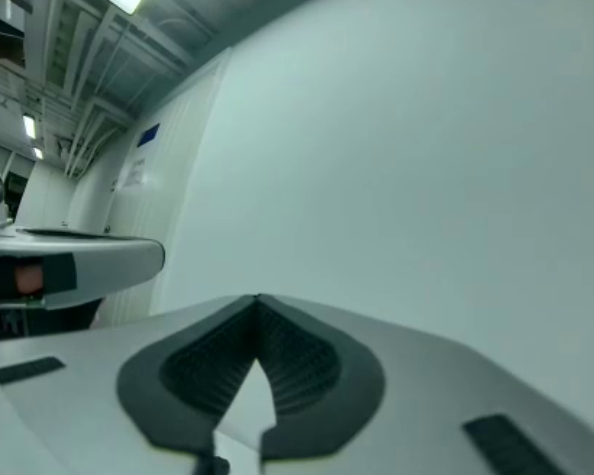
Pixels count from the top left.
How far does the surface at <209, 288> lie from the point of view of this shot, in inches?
around 18.6 inches
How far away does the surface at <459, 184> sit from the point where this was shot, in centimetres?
around 28.3 centimetres
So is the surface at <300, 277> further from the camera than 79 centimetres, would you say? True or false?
false
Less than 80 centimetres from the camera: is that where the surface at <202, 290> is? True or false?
true
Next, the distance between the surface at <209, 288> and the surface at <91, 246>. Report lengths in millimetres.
around 423 millimetres
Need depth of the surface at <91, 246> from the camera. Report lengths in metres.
around 0.077 metres
